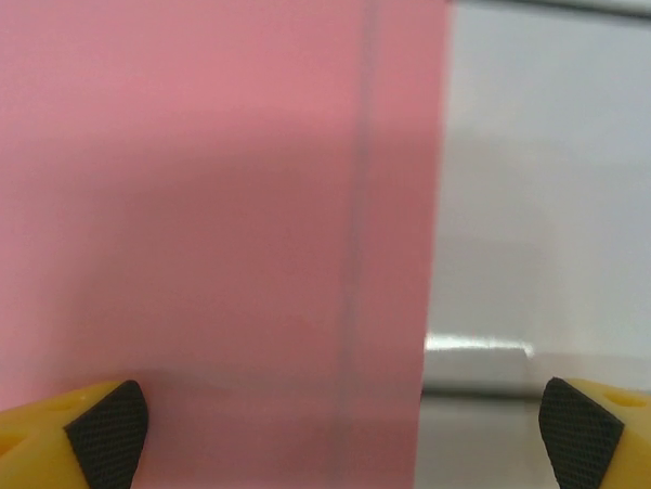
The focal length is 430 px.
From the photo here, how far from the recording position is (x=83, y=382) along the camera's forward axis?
9.4 centimetres

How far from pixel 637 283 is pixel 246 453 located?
0.10m

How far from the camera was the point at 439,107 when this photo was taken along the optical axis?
10.4cm

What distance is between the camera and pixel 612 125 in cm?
10.7

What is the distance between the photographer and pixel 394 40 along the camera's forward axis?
104mm

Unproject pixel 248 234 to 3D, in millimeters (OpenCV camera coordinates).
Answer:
(-18, -2, 99)

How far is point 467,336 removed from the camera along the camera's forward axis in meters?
0.10

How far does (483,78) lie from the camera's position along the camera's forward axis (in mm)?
105

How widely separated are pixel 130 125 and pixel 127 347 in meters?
0.05

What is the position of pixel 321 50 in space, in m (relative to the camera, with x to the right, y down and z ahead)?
(-0.001, -0.047, 0.103)

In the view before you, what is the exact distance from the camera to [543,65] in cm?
10.6

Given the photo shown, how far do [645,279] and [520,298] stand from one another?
1.31 inches

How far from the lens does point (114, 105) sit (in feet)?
0.32

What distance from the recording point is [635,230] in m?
0.10

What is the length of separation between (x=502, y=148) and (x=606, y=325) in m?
0.05

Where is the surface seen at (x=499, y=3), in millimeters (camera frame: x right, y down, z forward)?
(44, -61, 107)

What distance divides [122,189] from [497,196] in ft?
0.29

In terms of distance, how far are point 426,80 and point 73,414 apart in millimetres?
103
